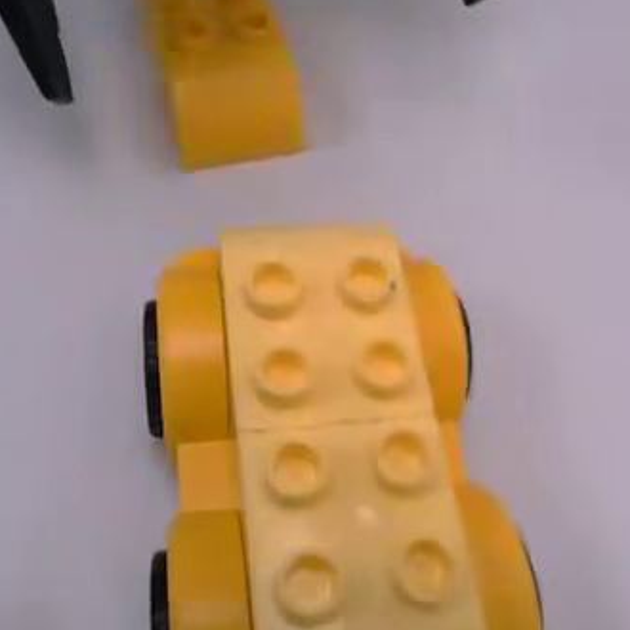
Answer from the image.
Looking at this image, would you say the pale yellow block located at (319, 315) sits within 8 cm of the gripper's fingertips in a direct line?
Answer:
Yes.
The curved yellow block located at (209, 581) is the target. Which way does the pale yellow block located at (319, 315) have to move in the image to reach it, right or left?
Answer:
Left.
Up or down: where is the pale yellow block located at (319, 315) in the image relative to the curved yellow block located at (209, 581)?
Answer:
Up.
